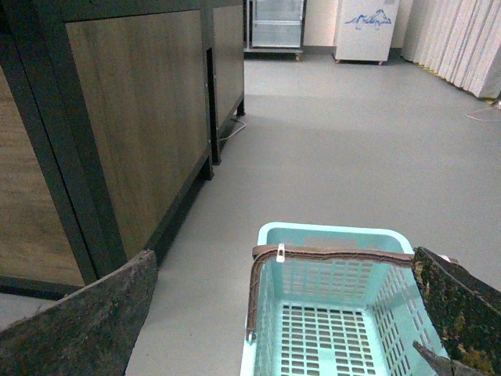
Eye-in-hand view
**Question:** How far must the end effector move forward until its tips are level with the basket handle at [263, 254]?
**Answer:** 250 mm.

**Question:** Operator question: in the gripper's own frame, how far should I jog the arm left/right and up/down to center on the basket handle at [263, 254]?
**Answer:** Right by 10 mm and down by 218 mm.

